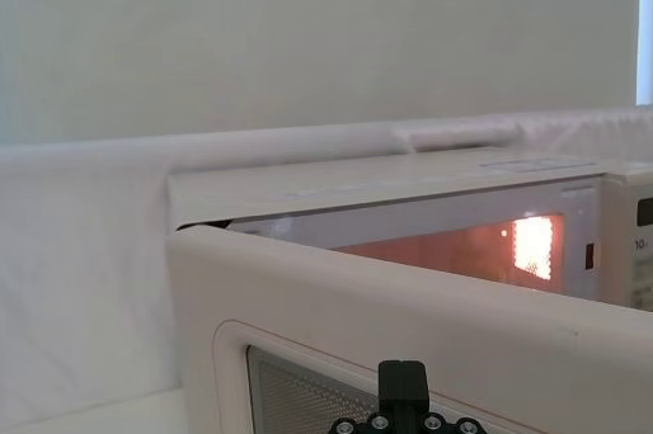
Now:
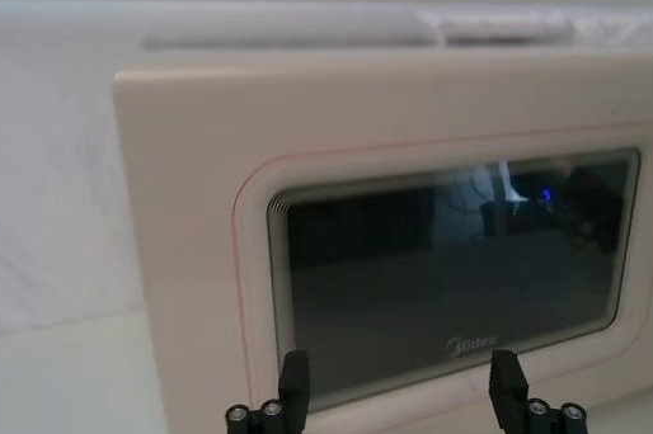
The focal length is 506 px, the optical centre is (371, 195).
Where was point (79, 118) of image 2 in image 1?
[116, 232]
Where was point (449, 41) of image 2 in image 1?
[417, 150]
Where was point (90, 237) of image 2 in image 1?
[121, 330]
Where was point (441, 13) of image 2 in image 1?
[411, 127]
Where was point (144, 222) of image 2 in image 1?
[194, 333]
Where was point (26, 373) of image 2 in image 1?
out of view
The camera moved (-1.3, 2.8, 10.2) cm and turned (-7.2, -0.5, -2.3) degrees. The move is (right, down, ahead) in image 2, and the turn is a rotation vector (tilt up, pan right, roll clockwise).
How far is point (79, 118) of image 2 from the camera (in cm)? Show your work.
In image 1: (116, 232)
Lens distortion: small
Corrected for the turn = (116, 232) rotated by (7.2, 0.5, 2.3) degrees = (122, 158)
Disparity in x = 122 − 79 = 43 px
Pixels from centre = 122 − 371 = -249 px
Depth = (focal length × move right − pixels from centre × move ahead) ÷ disparity = (506 × (-1.3) − (-249) × 10.2) ÷ 43 = (-657.8 − (-2539.8)) ÷ 43 = 1882 ÷ 43 = 43.8 cm
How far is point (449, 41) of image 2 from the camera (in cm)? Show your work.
In image 1: (417, 150)
Lens distortion: small
Corrected for the turn = (417, 150) rotated by (7.2, 0.5, 2.3) degrees = (425, 87)
Disparity in y = 87 − 41 = 46 px
Pixels from centre = 87 − 195 = -108 px
Depth = (focal length × move down − pixels from centre × move ahead) ÷ disparity = (506 × 2.8 − (-108) × 10.2) ÷ 46 = (1416.8 − (-1101.6)) ÷ 46 = 2518.4 ÷ 46 = 54.7 cm
